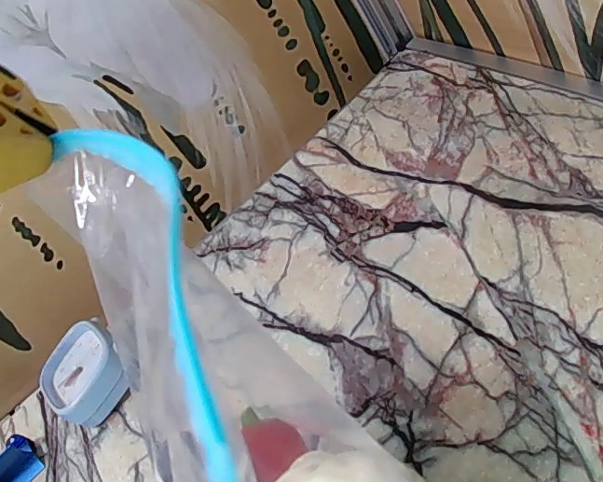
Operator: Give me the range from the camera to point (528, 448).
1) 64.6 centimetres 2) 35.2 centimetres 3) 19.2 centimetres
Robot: 2
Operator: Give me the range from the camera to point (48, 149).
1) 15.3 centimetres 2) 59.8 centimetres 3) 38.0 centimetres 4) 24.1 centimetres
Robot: 4
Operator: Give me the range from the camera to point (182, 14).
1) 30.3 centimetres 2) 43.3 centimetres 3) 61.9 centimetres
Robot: 3
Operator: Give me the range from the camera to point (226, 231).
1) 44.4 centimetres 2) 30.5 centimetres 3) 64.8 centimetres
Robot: 3
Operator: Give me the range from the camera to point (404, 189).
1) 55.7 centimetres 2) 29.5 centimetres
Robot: 1
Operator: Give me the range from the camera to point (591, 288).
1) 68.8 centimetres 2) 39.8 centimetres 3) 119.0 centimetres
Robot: 2
